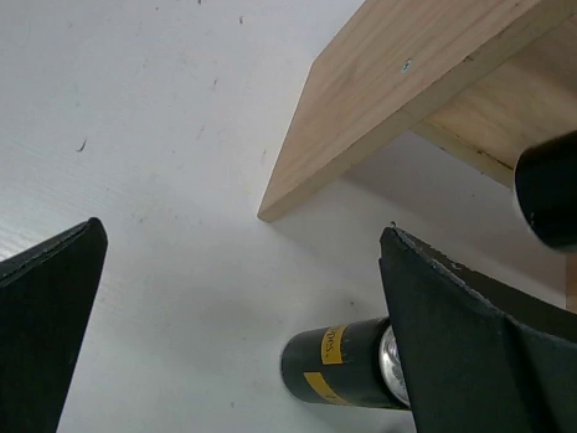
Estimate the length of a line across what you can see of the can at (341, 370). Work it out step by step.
Physical span: about 5.1 cm
Edges: (334, 327), (347, 405)
Apparent span = sqrt((347 - 334)^2 + (405 - 327)^2) = 79 px
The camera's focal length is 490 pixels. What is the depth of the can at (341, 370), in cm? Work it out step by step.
Depth = focal length * physical span / apparent span = 490 * 5.1 / 79 = 31.6 cm
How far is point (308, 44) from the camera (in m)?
0.544
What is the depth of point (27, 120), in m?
0.395
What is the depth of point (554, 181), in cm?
21.0
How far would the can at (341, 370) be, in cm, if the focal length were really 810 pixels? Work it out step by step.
Depth = focal length * physical span / apparent span = 810 * 5.1 / 79 = 52.3 cm
